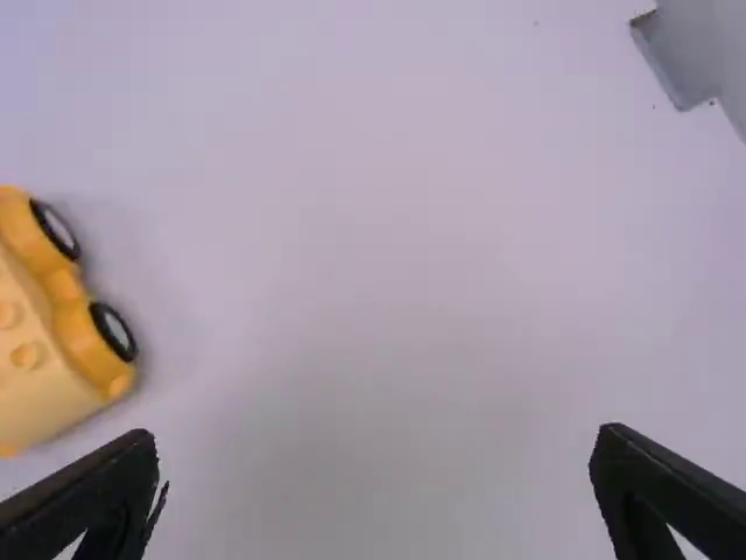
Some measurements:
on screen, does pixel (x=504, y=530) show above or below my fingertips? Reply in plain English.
Pixel (x=504, y=530) appears below the fingertips in the image.

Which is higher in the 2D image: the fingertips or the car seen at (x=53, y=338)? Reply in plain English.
In the 2D image, the car seen at (x=53, y=338) appears higher than the fingertips.

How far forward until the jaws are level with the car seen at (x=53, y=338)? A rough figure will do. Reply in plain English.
The axial distance from the jaws to the car seen at (x=53, y=338) is 0.06 m.

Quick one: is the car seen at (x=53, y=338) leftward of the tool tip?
Yes

